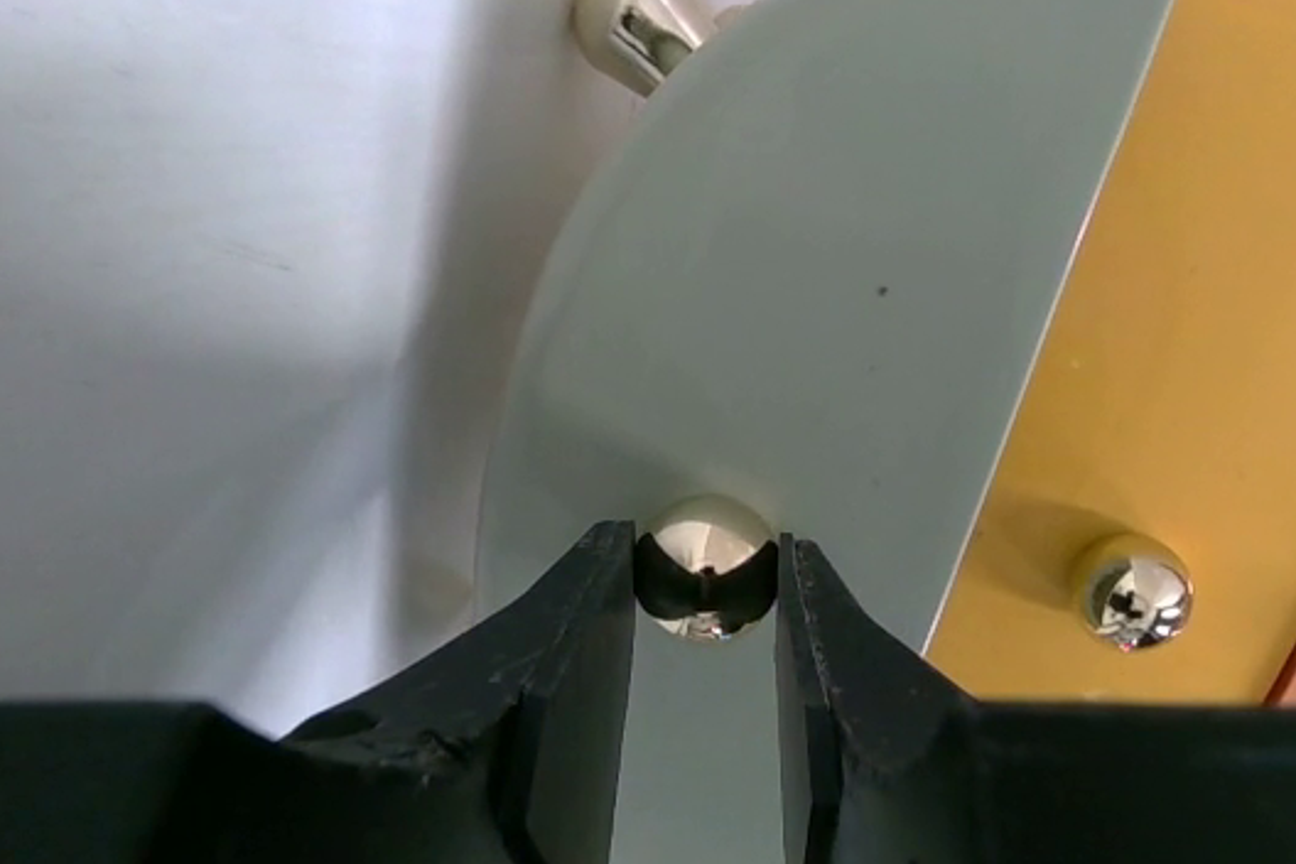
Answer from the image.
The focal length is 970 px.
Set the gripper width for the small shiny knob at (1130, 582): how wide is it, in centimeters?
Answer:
Around 2.2 centimeters.
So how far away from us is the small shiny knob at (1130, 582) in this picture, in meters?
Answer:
Around 0.182 meters.
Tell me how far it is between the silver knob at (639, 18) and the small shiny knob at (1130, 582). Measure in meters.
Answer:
Around 0.145 meters.
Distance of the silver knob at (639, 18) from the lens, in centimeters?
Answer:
Around 19.0 centimeters.
